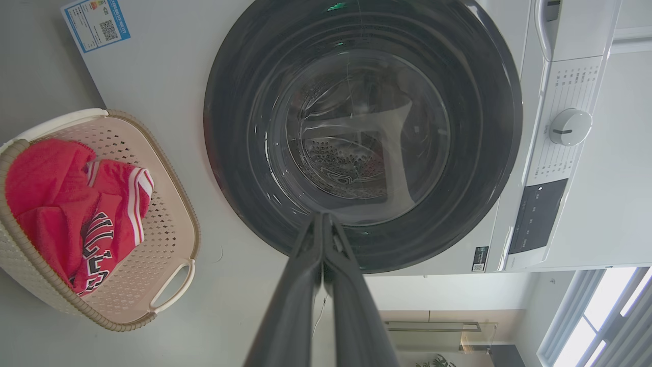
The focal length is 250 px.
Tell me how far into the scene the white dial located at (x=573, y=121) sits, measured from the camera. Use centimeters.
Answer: Approx. 34.1 cm
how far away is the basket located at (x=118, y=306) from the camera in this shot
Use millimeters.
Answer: Approx. 371 mm
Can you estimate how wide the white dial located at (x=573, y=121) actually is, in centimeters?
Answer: Approx. 5.5 cm
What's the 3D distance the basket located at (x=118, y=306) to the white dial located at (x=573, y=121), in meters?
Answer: Approx. 0.735 m
